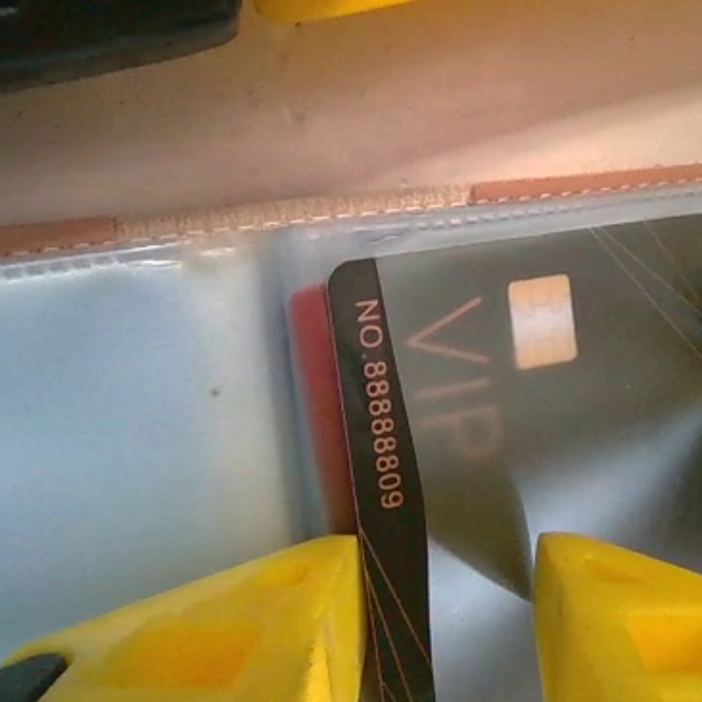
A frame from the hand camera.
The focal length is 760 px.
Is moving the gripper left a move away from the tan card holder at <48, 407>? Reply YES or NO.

NO

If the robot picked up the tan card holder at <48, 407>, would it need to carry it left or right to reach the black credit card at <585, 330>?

Right

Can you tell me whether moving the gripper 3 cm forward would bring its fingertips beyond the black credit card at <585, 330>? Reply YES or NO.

YES

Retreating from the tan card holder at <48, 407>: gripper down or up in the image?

Down

